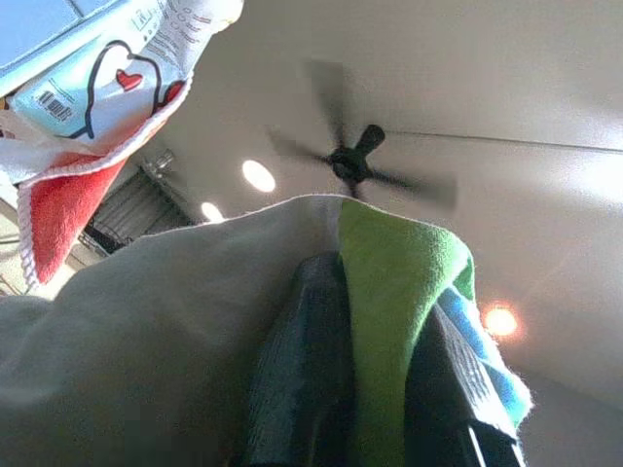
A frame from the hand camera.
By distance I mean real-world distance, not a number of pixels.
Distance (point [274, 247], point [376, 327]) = 4.2 centimetres
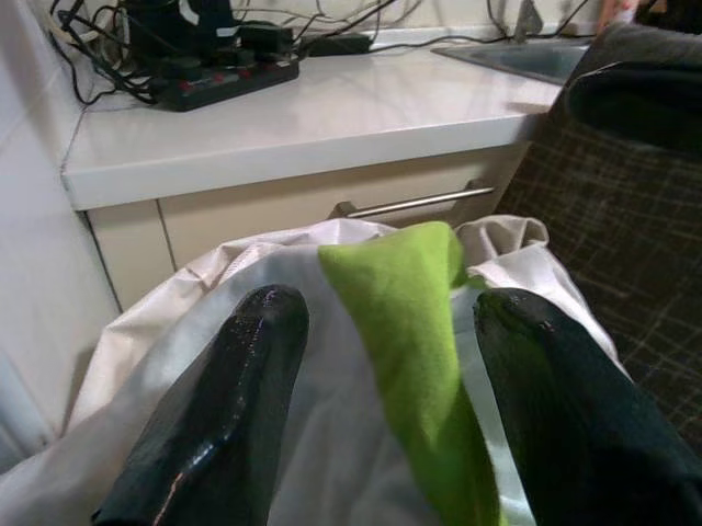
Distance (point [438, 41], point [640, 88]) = 86.2 centimetres
